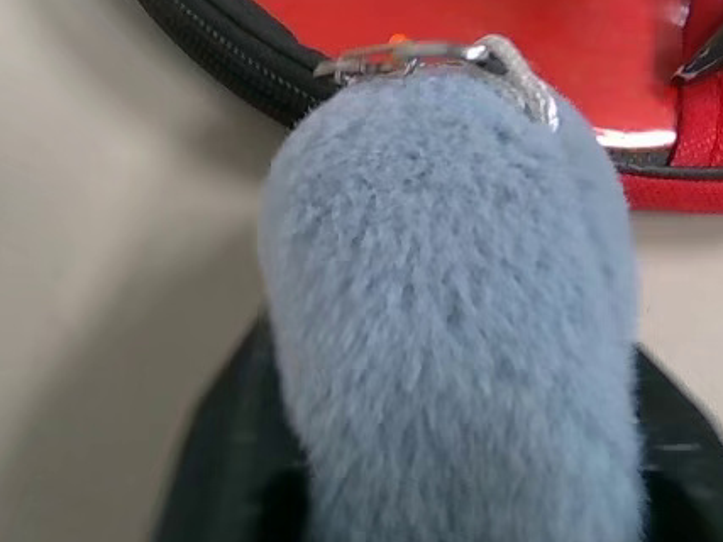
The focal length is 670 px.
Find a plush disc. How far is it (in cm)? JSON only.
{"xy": [451, 336], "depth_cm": 5.8}
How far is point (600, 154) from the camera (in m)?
0.08
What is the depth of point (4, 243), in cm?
10.9
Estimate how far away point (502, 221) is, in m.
0.06
